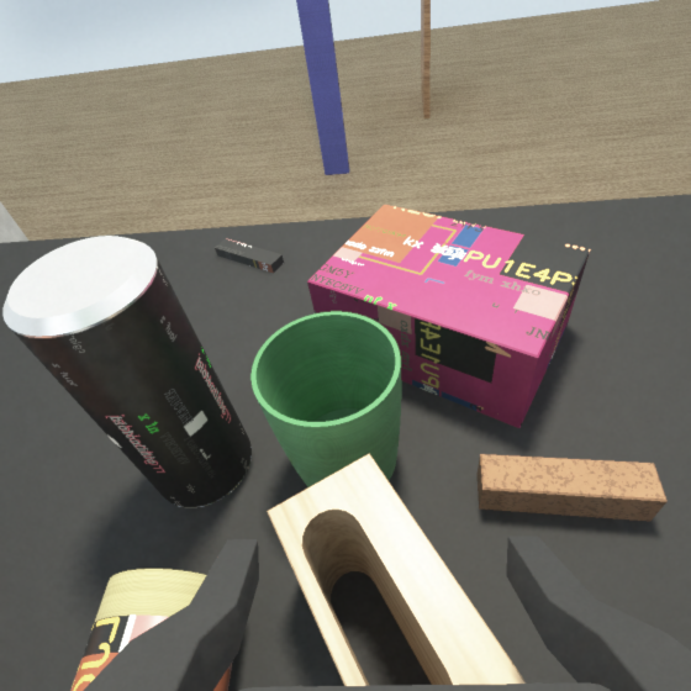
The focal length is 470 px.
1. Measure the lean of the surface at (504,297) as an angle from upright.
90 degrees.
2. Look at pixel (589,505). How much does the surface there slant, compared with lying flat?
90 degrees.
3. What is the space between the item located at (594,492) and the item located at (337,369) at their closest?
4 cm.
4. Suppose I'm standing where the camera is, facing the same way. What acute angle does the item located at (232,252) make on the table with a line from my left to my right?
32 degrees.
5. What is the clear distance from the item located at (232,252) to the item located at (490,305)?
8 cm.
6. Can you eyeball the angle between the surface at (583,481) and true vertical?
90 degrees.
